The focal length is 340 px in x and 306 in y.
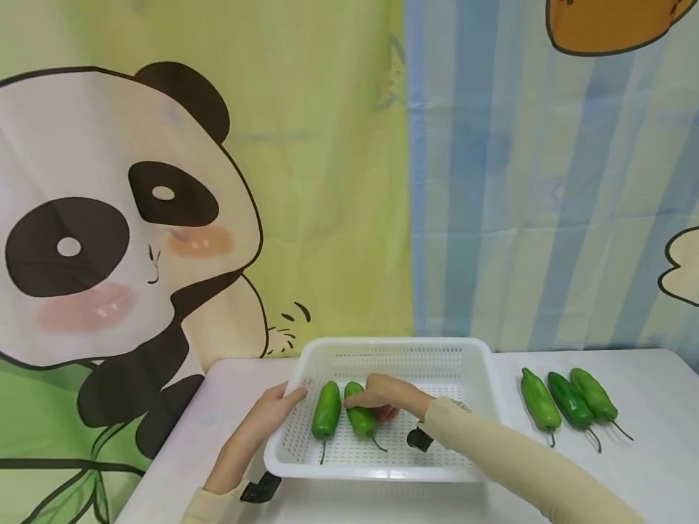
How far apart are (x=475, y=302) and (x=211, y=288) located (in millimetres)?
504

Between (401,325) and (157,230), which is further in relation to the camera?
(401,325)

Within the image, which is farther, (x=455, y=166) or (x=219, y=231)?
(x=219, y=231)

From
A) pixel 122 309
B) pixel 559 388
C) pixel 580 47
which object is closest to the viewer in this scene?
pixel 580 47

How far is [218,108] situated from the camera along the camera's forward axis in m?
0.504

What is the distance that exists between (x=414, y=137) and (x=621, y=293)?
53.8cm

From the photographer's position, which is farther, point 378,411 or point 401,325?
point 401,325

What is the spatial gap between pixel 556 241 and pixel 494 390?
29.6cm

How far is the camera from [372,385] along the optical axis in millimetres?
554

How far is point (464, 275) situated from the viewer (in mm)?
592

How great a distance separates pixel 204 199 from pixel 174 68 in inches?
8.00

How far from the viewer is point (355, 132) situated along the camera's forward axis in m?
0.498

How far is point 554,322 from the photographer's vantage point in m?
0.651

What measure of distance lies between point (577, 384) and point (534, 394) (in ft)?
0.308

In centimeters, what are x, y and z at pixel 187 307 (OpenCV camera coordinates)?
(-30.5, 9.6, 69.7)

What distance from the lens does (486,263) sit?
578 millimetres

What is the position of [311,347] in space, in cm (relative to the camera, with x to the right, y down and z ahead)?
(-6.9, 17.9, 65.3)

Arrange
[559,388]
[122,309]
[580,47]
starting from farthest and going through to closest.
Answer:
[559,388] → [122,309] → [580,47]

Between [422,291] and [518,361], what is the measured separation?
0.294 m

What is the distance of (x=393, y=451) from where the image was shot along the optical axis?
54.7cm

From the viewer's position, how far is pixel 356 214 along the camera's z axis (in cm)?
56.1

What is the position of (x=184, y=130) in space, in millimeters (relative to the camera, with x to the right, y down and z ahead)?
(-240, -215, 537)

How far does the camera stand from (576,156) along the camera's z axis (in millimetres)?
470
